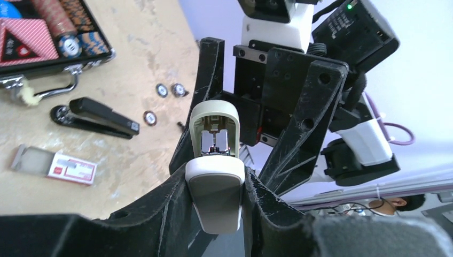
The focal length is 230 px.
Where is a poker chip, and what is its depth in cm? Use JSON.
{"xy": [70, 47], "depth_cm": 40.9}
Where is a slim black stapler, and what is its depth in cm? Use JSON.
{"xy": [85, 115], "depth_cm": 37.5}
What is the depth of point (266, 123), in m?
0.230
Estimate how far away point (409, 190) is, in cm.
74.8
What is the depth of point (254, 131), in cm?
22.2
